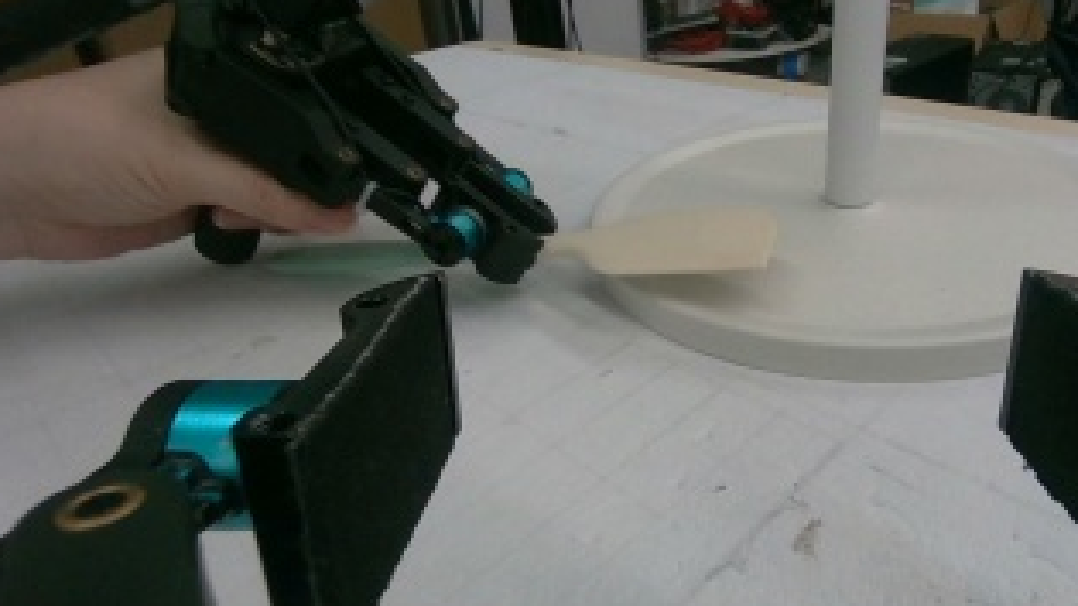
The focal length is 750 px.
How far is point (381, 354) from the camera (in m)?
0.082
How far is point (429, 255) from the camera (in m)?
0.254
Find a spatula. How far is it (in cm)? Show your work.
Pixel: (706, 241)
Opposite edges: (545, 247), (774, 238)
Size in the image = sqrt((774 - 545)**2 + (247 - 238)**2) = 229 px
Real size ~ 8.2 cm
Distance = focal length * real size / size in the image = 750 * 8.2 / 229 = 26.9 cm
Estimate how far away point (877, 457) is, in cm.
18.1
